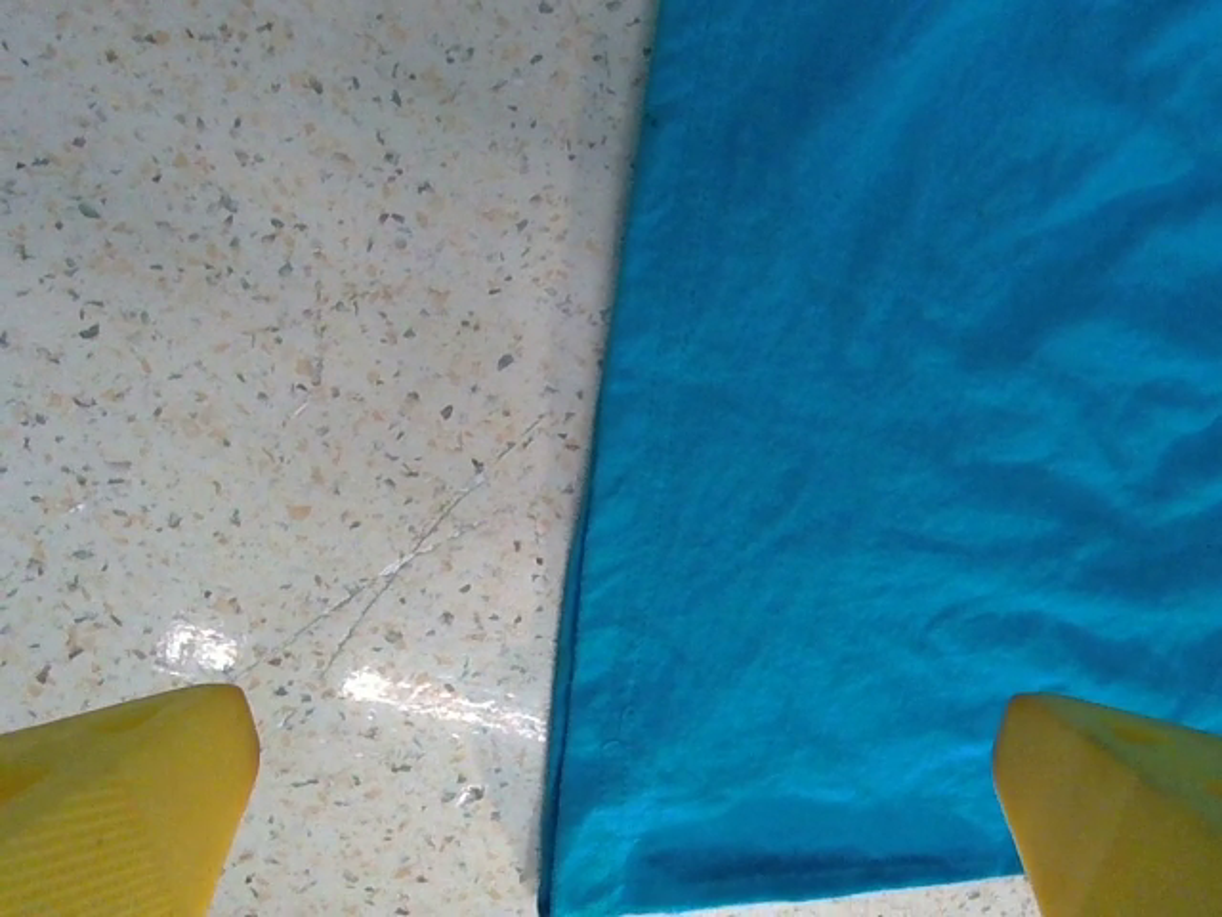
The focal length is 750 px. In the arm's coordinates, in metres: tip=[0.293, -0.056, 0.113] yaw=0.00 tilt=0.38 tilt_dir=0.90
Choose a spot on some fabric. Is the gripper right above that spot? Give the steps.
Fabric: at (905, 476)
Where the gripper would land: (525, 523)
Gap right in the picture ~ 0.107 m
Gap up in the picture ~ 0.008 m
Picture right, in the arm's axes = (cos(yaw), sin(yaw)) = (cos(0.00), sin(0.00)) = (1.000, 0.000)
Picture up, in the arm's axes = (-sin(yaw), cos(yaw)) = (0.000, 1.000)
Move = gap right * picture right + gap up * picture up = 0.107 * (1.000, 0.000) + 0.008 * (0.000, 1.000) = (0.107, 0.008) m
Goal = tip + move = (0.293, -0.056) + (0.107, 0.008) = (0.400, -0.048) m
Distance to move = sqrt(0.107**2 + 0.008**2) = 0.107 m
Lined up (within 0.02 m)? 0.107 >= 0.02, so no
